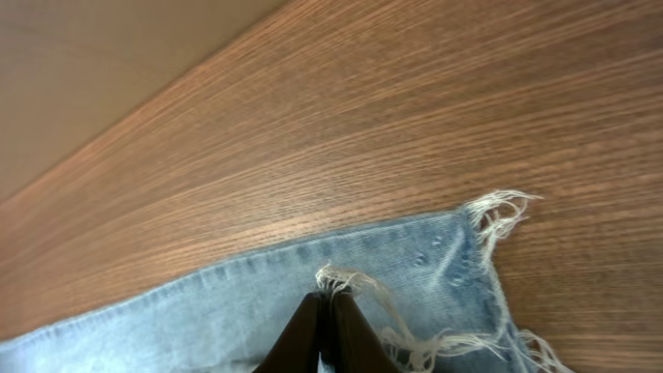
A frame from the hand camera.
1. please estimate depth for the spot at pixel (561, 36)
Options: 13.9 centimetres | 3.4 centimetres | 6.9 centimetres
13.9 centimetres
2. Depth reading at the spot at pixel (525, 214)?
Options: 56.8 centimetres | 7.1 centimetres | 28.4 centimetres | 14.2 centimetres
14.2 centimetres
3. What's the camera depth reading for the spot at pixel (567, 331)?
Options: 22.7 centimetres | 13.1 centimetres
13.1 centimetres
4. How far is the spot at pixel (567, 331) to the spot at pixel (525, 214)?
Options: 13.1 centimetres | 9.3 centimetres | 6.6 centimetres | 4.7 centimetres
4.7 centimetres
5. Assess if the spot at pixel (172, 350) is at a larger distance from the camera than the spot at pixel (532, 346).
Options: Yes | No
Yes
